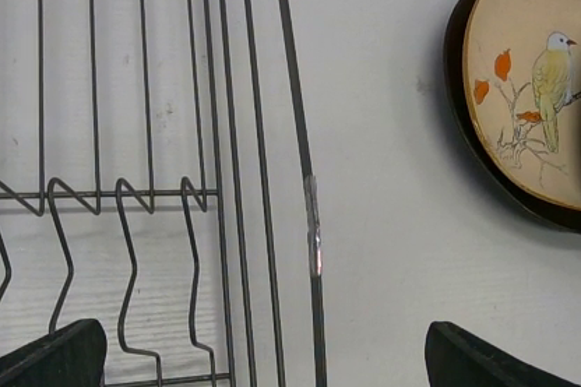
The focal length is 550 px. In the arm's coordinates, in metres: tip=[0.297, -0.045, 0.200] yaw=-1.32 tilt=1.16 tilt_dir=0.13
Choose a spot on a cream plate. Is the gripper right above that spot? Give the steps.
Cream plate: pixel (535, 80)
Going straight down, the gripper lands at: (195, 374)
Error right in the image ≈ 0.242 m
Error up in the image ≈ 0.224 m
Image right, in the arm's axes = (cos(yaw), sin(yaw)) = (cos(-1.32), sin(-1.32)) = (0.248, -0.969)
Image up, in the arm's axes = (-sin(yaw), cos(yaw)) = (0.969, 0.248)
Move = error right * image right + error up * image up = 0.242 * (0.248, -0.969) + 0.224 * (0.969, 0.248) = (0.277, -0.179) m
New position = tip + move = (0.297, -0.045) + (0.277, -0.179) = (0.574, -0.224) m
Length of the move = sqrt(0.277^2 + (-0.179)^2) = 0.330 m
Lined up (within 0.02 m)? 0.330 >= 0.02, so no
